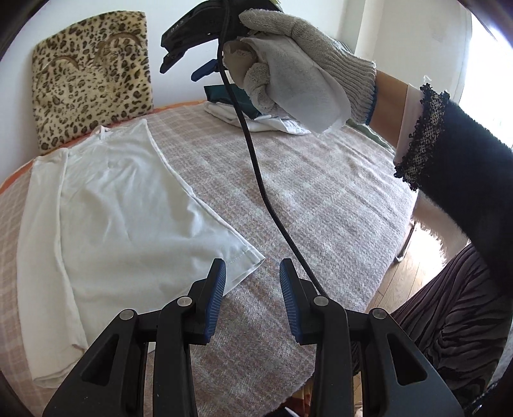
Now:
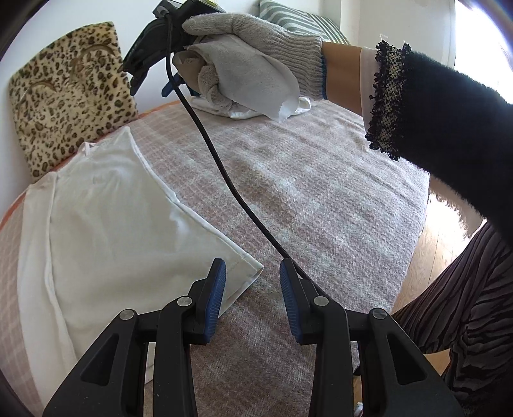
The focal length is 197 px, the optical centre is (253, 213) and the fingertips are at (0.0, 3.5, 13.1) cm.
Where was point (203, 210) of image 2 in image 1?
[215, 206]
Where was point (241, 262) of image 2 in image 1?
[247, 252]
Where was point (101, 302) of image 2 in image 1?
[112, 275]
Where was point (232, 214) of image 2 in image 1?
[241, 213]
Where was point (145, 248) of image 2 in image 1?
[162, 231]
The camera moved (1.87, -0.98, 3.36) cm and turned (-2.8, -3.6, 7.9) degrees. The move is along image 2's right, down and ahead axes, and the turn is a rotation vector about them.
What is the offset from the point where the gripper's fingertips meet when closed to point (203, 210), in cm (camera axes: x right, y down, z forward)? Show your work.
Same point in image 1: (215, 206)
Lens distortion: too large to triangulate
Depth by eye ≈ 18.5 cm
Right of the camera = (x - centre x) * depth / focal length = (203 - 253) * 18.5 / 197 = -4.7 cm
Down from the camera = (y - centre y) * depth / focal length = (210 - 213) * 18.5 / 197 = -0.3 cm
Offset = (right, down, depth) - fingertips = (-4.7, -0.3, 18.5) - (0.0, 3.5, 13.1) = (-4.7, -3.8, 5.4) cm
If I closed now, would that point be between the fingertips? no
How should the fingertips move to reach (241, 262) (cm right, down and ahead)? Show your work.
Same point in image 1: (247, 252)
Lens distortion: small
With the camera's turn undone = (247, 252) rotated by (2.8, 3.6, -7.9) degrees = (264, 242)
Disparity in x = 264 - 241 = 23 px
Pixels from centre = 264 - 253 = 11 px
Depth = (focal length * move right - pixels from centre * move ahead) / disparity = (197 * 1.87 - 11 * 3.36) / 23 = (368.39 - 36.96) / 23 = 331.43 / 23 = 14.4 cm
Right of the camera = (x - centre x) * depth / focal length = (241 - 253) * 14.4 / 197 = -0.9 cm
Down from the camera = (y - centre y) * depth / focal length = (262 - 213) * 14.4 / 197 = 3.6 cm
Offset = (right, down, depth) - fingertips = (-0.9, 3.6, 14.4) - (0.0, 3.5, 13.1) = (-0.9, 0.1, 1.3) cm
If I closed now, would that point be between the fingertips? maybe
